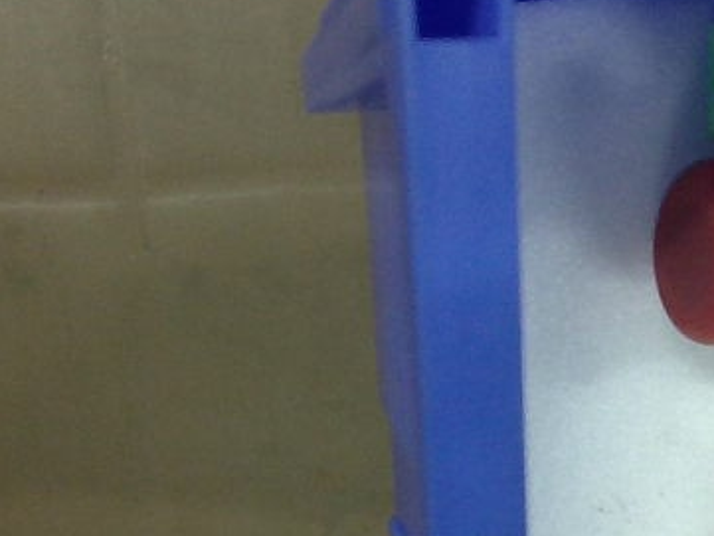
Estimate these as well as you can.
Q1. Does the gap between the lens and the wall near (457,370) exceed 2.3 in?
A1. yep

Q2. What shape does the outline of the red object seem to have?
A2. Rounded, like an oval

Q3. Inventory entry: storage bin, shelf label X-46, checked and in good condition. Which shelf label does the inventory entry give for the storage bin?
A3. X-46

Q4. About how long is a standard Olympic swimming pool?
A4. A standard Olympic swimming pool is 50 metres long.

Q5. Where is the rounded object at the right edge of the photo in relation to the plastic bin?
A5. The rounded object is inside the plastic bin.

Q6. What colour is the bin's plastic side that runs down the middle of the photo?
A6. Blue

